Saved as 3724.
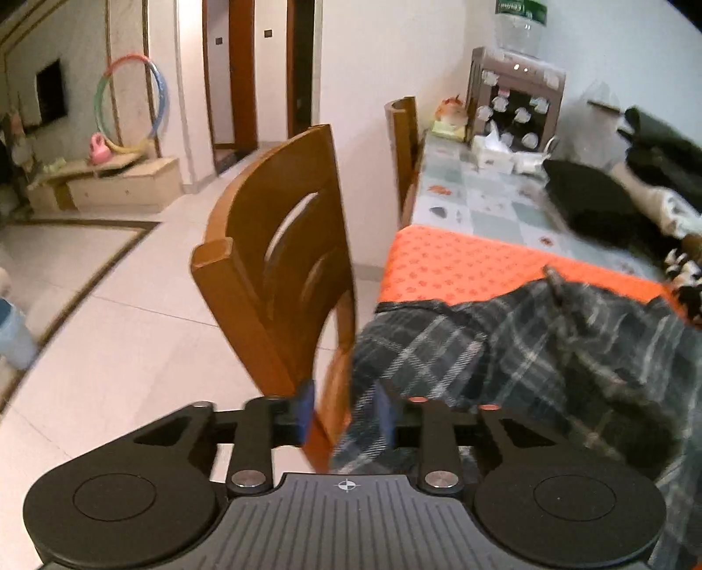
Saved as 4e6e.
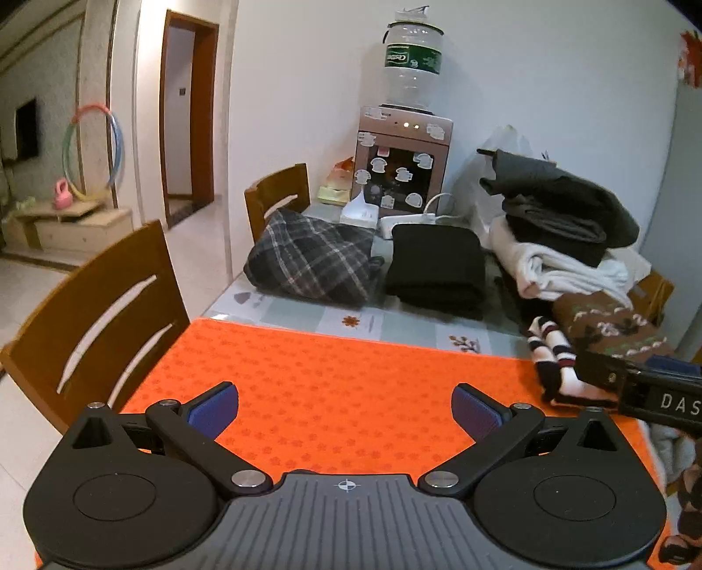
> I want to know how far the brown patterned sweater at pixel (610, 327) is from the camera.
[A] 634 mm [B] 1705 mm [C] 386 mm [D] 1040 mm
C
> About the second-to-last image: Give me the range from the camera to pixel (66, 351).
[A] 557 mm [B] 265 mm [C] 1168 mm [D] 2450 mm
C
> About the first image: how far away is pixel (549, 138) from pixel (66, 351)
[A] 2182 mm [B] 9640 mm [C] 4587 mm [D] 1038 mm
A
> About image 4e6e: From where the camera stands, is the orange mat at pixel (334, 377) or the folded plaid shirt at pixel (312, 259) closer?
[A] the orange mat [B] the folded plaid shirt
A
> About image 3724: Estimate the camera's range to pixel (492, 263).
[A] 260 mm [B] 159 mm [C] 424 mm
C
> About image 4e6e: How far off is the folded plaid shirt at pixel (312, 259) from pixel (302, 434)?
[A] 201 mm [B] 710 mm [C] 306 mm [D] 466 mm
C
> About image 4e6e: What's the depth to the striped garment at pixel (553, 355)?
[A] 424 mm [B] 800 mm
A
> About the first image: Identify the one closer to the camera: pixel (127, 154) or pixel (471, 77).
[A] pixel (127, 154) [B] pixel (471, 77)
B
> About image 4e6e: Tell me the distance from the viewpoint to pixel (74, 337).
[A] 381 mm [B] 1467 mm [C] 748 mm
A
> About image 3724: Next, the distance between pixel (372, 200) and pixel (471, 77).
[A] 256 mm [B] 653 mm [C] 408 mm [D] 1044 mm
B
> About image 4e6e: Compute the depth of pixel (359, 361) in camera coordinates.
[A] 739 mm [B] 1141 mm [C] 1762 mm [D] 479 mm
D
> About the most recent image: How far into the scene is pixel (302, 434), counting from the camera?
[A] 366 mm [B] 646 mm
A
